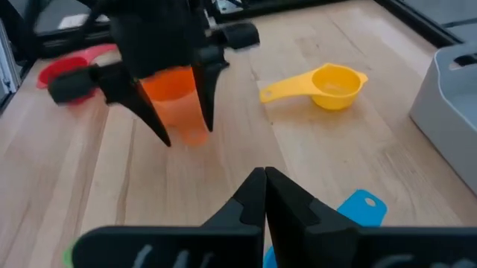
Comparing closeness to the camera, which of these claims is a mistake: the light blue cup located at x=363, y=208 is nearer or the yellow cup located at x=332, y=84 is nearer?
the yellow cup is nearer
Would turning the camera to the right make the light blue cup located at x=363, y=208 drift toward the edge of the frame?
no
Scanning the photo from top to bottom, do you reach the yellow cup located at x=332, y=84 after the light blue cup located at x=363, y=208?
no
